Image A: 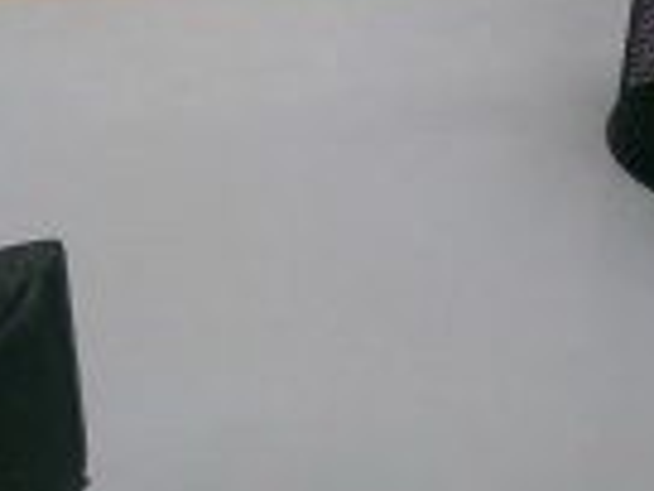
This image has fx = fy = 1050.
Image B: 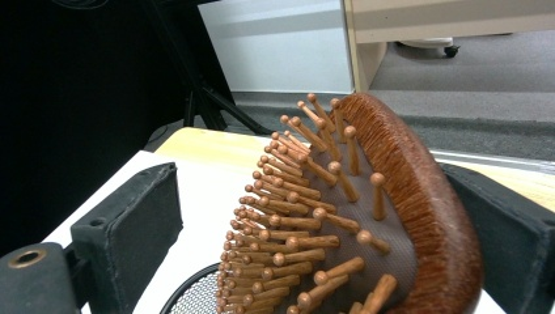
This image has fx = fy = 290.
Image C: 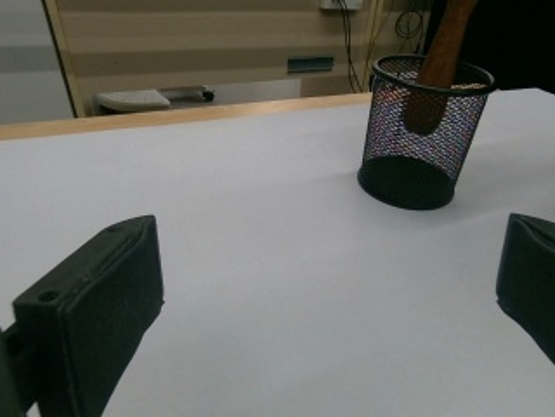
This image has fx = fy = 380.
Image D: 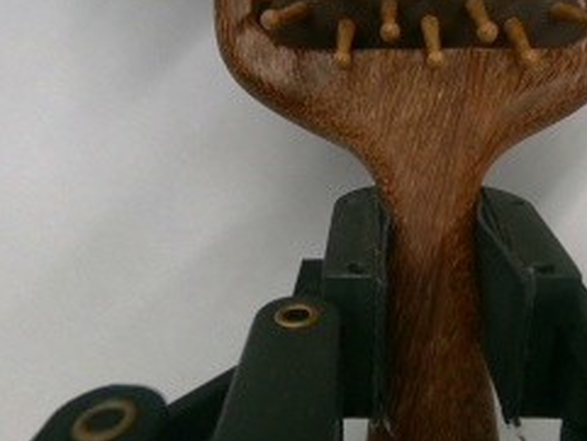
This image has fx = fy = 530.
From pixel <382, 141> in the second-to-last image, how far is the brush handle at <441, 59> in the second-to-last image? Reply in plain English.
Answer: Straight-line distance, pixel <382, 141> in the second-to-last image to the brush handle at <441, 59> in the second-to-last image: 7.9 cm.
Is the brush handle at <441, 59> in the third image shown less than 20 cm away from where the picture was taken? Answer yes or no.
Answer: No
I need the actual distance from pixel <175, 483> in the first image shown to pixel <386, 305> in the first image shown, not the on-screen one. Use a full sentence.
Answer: The distance separating pixel <175, 483> in the first image shown and pixel <386, 305> in the first image shown is roughly 7.2 cm.
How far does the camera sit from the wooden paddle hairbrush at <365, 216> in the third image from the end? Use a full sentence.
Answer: In camera coordinates, the wooden paddle hairbrush at <365, 216> in the third image from the end has a depth of 6.5 cm.
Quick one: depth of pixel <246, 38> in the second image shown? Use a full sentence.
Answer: The image puts pixel <246, 38> in the second image shown at a depth of 147.6 cm.
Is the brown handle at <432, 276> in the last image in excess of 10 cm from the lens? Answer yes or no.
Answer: No
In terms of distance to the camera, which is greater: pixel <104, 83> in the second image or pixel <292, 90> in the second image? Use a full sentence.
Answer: As for pixel <104, 83> in the second image and pixel <292, 90> in the second image, the farther away is pixel <292, 90> in the second image.
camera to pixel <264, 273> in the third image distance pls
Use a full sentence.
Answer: Seen from the camera, pixel <264, 273> in the third image lies at a depth of 23.3 cm.
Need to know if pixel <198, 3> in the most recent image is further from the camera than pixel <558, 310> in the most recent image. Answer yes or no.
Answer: Yes
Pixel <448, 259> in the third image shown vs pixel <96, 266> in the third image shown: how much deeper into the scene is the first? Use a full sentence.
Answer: Measured from the camera, pixel <448, 259> in the third image shown sits behind pixel <96, 266> in the third image shown by 18.0 cm.
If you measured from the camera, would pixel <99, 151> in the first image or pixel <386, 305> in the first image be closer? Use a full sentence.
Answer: Between pixel <99, 151> in the first image and pixel <386, 305> in the first image, the one closer to the camera is pixel <386, 305> in the first image.
